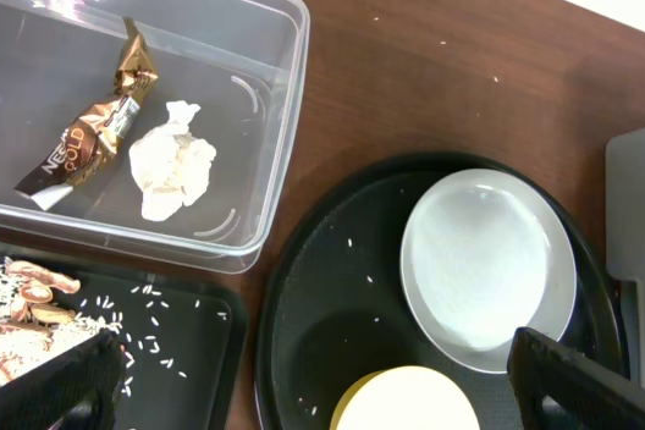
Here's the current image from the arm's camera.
Operator: quick check: the gold wrapper at x=92, y=137 left or right of the tool tip
[a] left
[b] right
Robot: a
Operator: How far must the jaws travel forward to reach the level of the black tray at x=338, y=330?
[a] 0.19 m
[b] 0.37 m
Robot: a
Operator: gripper pushed 0.1 m where it points... still short of the gold wrapper at x=92, y=137?
[a] Yes
[b] No
Robot: a
